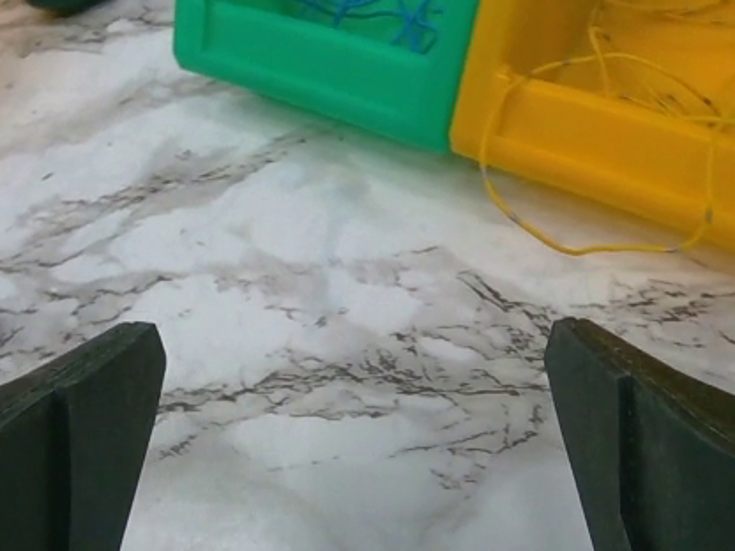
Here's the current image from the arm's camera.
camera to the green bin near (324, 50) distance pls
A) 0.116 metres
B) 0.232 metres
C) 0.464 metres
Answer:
B
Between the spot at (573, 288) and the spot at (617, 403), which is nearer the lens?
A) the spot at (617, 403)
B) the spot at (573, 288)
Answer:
A
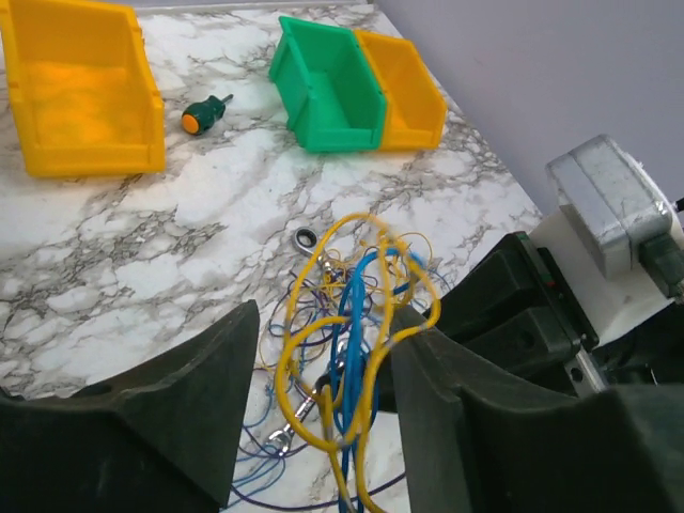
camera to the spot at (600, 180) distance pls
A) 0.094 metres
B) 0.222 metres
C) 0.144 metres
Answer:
C
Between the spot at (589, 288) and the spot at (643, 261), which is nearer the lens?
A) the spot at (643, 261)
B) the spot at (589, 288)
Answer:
A
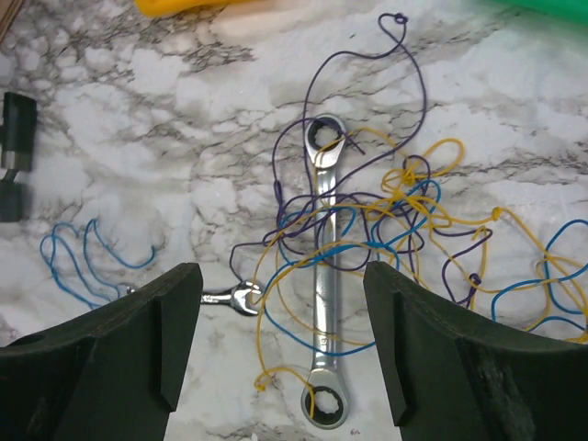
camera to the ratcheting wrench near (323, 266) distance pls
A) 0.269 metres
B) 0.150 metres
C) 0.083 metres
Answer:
A
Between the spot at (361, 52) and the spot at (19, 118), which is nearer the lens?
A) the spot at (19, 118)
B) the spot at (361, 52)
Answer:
B
